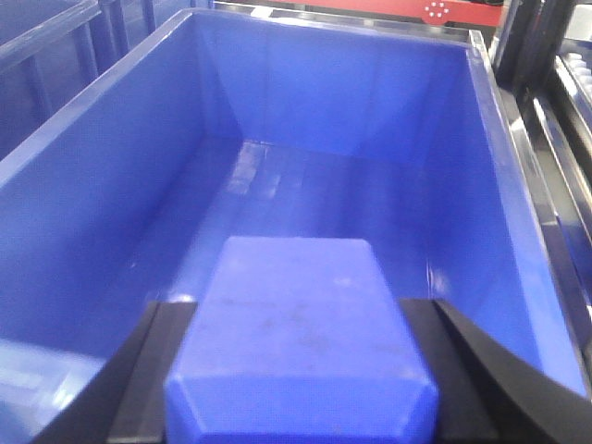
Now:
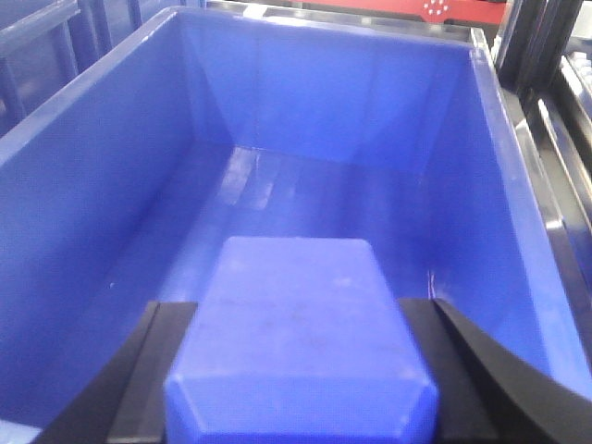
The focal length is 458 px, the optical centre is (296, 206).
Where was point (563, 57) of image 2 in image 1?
[558, 58]
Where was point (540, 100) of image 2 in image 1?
[535, 99]
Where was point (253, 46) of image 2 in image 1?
[263, 46]
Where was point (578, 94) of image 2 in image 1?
[573, 95]
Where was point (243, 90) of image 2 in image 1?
[253, 87]
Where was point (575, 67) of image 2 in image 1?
[570, 67]
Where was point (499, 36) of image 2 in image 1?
[496, 37]
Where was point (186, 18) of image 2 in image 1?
[200, 20]
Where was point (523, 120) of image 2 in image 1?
[518, 118]
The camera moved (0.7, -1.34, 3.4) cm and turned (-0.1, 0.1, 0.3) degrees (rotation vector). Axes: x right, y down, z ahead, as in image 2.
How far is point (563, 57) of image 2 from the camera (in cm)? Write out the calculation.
Match in image 1: (558, 58)
Lens distortion: small
Corrected for the turn = (558, 58) rotated by (0.1, -0.1, -0.3) degrees = (556, 56)
Disparity in x = 556 - 563 = -7 px, too small to triangulate
Depth by eye ≈ 85.1 cm
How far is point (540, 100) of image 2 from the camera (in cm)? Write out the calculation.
Match in image 1: (535, 99)
Lens distortion: small
Corrected for the turn = (535, 99) rotated by (0.1, -0.1, -0.3) degrees = (534, 97)
Disparity in x = 534 - 540 = -6 px, too small to triangulate
Depth by eye ≈ 80.4 cm
